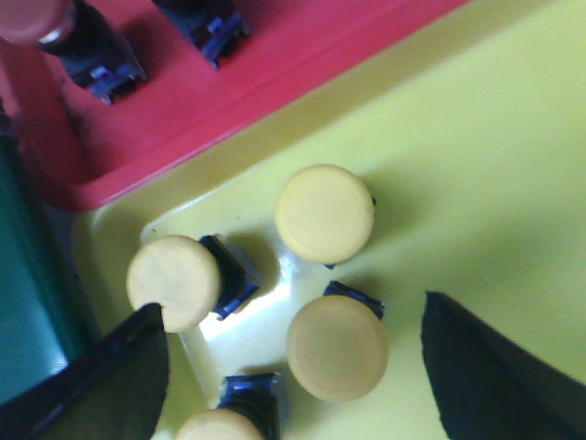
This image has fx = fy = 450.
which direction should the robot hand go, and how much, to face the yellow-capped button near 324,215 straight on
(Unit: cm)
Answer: 1.0 cm right; 0.8 cm up
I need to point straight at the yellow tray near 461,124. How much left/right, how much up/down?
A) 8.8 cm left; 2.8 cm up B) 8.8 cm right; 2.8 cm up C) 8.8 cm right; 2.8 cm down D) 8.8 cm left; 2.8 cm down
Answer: B)
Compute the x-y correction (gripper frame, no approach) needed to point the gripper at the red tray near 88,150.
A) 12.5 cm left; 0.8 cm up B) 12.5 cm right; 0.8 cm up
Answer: A)
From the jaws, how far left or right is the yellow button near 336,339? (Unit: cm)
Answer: 1.4 cm right
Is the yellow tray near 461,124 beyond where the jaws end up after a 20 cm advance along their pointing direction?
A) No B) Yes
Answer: A)
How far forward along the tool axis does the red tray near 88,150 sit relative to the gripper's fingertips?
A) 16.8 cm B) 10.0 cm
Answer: A)
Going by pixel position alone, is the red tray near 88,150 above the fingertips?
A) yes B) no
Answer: A)
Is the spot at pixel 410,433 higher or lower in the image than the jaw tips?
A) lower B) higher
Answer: A)
